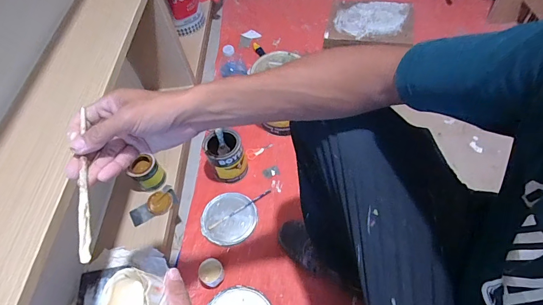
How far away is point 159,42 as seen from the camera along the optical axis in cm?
92.6

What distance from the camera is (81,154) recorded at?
0.341 m

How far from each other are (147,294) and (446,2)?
1.567m

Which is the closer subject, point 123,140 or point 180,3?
point 123,140

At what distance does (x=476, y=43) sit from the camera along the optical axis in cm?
30.5

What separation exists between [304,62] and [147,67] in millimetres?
755

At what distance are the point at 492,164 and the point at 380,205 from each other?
2.197 feet

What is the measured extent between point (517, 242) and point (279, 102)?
0.264 meters

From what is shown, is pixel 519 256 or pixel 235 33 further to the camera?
pixel 235 33

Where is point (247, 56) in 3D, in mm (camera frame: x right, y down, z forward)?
(-93, -380, 1298)

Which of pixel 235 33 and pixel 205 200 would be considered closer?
pixel 205 200

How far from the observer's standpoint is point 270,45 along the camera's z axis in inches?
55.60

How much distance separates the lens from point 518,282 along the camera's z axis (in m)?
0.266

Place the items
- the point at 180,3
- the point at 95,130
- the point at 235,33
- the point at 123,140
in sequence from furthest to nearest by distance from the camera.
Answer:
the point at 235,33, the point at 180,3, the point at 123,140, the point at 95,130

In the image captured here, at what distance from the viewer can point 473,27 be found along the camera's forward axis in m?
1.465

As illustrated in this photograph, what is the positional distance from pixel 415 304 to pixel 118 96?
414mm

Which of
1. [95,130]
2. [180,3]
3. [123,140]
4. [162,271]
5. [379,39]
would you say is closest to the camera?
[95,130]

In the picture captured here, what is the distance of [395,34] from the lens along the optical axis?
94.5 cm

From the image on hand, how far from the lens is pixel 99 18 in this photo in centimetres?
82.2

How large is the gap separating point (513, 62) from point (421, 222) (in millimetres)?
222

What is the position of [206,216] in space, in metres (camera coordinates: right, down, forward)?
(-0.176, 0.174, 0.896)

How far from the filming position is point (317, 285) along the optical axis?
0.761 meters

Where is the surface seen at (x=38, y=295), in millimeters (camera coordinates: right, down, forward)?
(-458, 282, 648)
